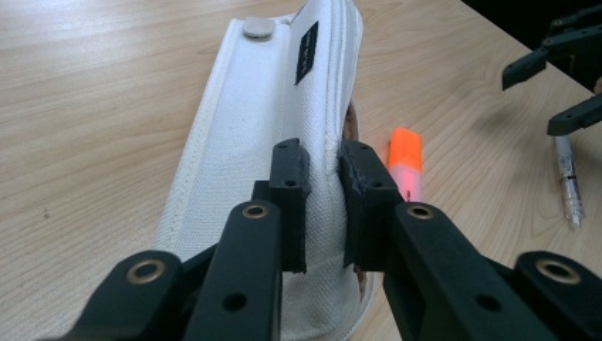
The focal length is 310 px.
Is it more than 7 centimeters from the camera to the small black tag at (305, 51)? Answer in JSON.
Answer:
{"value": true}
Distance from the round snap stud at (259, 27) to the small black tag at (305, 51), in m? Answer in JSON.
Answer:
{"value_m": 0.117}
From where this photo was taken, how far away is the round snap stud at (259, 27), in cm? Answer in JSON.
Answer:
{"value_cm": 25.9}
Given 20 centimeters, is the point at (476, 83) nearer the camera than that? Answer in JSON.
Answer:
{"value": false}
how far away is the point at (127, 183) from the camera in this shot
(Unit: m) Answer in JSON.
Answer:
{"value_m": 0.176}
